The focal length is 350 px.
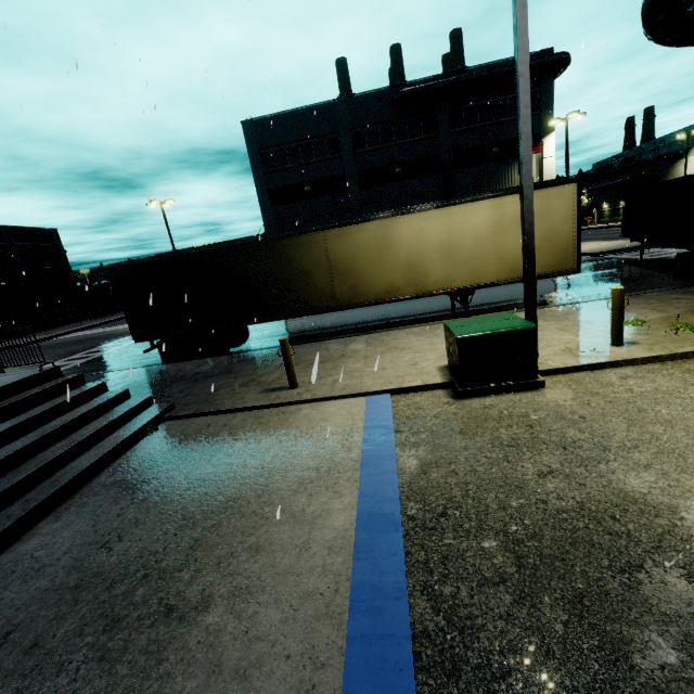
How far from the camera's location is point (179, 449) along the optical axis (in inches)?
245

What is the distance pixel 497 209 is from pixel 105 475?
1161 cm

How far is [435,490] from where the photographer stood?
416 centimetres

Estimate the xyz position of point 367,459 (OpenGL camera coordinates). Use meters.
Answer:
(0.29, -1.60, -4.95)

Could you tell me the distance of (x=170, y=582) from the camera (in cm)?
347

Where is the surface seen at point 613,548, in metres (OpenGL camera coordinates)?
(2.36, -1.78, -3.07)

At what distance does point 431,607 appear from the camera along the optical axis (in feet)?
9.33

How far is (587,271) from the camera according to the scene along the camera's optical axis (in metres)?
18.1

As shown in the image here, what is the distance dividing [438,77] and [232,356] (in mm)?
28576

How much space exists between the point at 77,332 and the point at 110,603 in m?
41.8

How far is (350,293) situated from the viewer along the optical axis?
1154 cm

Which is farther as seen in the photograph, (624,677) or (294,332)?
(294,332)

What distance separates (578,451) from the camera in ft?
14.4

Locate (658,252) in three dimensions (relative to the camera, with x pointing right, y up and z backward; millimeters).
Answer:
(18320, 5576, -20391)

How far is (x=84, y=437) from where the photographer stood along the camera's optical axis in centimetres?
628

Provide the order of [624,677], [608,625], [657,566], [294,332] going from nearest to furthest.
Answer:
1. [624,677]
2. [608,625]
3. [657,566]
4. [294,332]

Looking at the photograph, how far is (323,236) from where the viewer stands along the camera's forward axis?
36.5 feet

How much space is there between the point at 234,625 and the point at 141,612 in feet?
3.26

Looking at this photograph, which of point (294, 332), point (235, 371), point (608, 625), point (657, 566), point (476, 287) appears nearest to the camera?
point (608, 625)

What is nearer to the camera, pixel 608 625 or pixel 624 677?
pixel 624 677

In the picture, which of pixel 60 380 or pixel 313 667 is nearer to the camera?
pixel 313 667

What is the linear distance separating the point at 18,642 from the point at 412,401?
18.6ft

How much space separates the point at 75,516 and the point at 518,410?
673 cm
